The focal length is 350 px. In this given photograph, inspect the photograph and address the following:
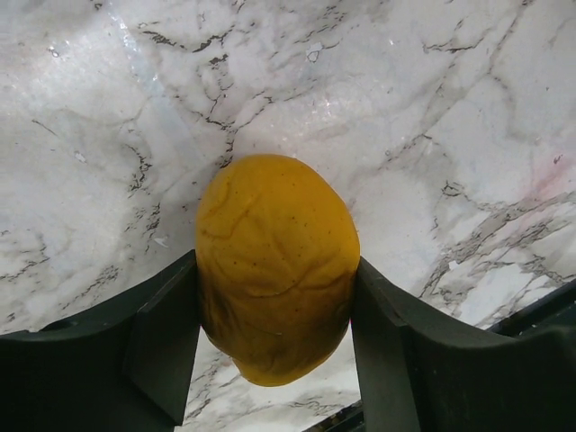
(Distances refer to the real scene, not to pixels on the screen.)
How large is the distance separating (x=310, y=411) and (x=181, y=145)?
0.629 feet

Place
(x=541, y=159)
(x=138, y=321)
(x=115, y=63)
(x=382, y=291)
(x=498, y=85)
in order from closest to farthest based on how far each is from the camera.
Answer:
(x=138, y=321), (x=382, y=291), (x=115, y=63), (x=498, y=85), (x=541, y=159)

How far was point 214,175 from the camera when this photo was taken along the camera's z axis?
0.149 meters

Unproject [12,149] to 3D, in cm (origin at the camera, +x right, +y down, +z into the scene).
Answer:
(-10.0, -2.5, 12.5)

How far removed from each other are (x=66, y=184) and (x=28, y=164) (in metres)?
0.014

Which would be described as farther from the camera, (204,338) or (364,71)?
(204,338)

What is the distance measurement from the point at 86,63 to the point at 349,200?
120 millimetres

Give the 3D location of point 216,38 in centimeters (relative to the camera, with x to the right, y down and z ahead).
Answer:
(-2.7, -6.6, 12.8)

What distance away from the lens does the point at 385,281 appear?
108 mm

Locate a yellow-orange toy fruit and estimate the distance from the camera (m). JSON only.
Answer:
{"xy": [274, 261], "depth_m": 0.112}

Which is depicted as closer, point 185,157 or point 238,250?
point 238,250

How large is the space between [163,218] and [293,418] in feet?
0.543

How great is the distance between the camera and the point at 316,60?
0.140 meters

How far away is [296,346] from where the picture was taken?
11.8cm

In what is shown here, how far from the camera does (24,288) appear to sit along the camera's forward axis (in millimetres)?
147

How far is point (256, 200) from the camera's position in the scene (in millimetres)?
115

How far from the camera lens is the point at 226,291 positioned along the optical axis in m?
0.115

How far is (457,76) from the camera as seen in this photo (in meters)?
0.159
